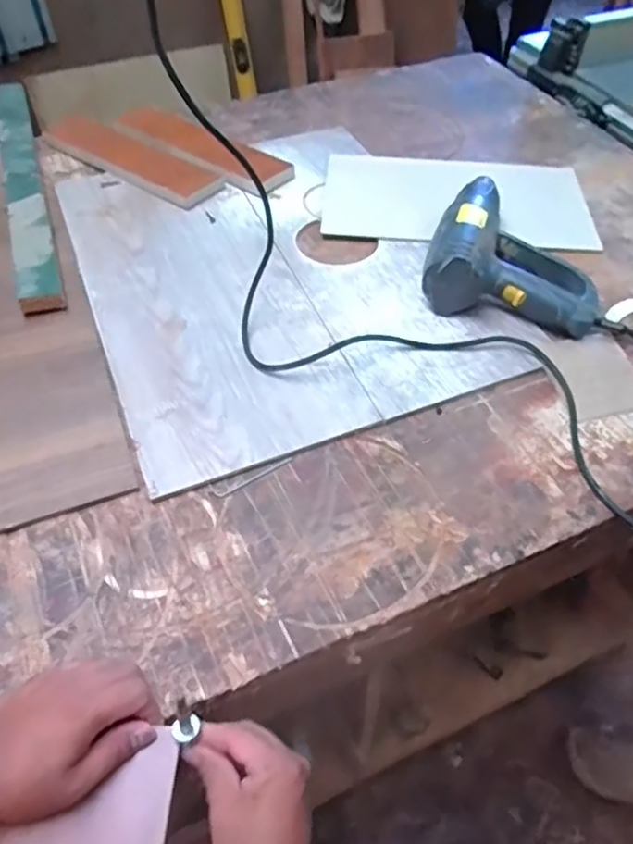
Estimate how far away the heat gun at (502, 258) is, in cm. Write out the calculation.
Edge pixels: (449, 205), (581, 338)
Actual span ≈ 23.6 cm
Span in pixels = √((581 - 449)² + (338 - 205)²) = 187 px
Focal length ≈ 640 px
Depth = focal length × actual span / span in pixels = 640 × 23.6 / 187 = 80.8 cm
